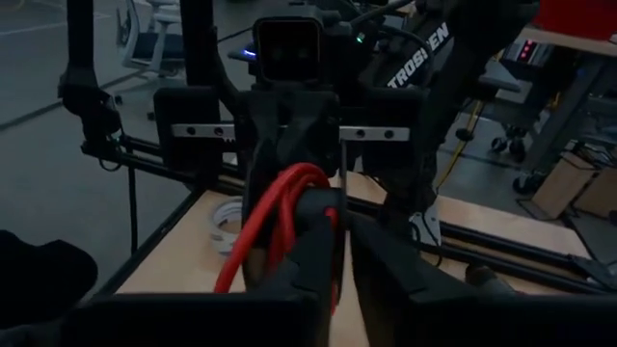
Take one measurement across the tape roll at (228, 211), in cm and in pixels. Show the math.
Real size ≈ 9.3 cm
Edges: (223, 254), (227, 199)
Size in pixels = sqrt((227 - 223)^2 + (254 - 199)^2) = 55 px
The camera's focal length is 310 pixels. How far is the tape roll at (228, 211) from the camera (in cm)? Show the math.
Depth = focal length * real size / size in pixels = 310 * 9.3 / 55 = 52.4 cm
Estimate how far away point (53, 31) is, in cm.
344.7
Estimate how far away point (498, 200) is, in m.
2.04
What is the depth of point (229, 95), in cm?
49.0
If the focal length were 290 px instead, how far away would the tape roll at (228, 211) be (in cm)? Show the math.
Depth = focal length * real size / size in pixels = 290 * 9.3 / 55 = 49.0 cm
